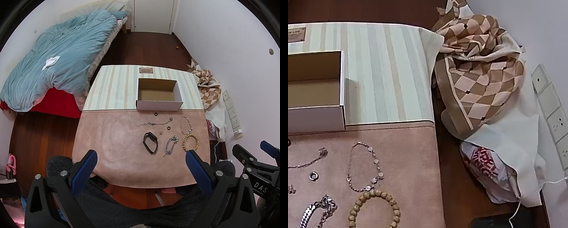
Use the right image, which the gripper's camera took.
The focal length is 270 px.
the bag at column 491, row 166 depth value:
75 cm
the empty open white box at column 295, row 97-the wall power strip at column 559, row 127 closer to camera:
The empty open white box
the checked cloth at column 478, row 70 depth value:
93 cm
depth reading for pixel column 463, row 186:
88 cm
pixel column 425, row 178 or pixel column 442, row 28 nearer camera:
Pixel column 425, row 178
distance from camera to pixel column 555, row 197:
78 cm
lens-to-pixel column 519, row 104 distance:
88 cm
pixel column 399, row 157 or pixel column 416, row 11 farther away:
Pixel column 416, row 11
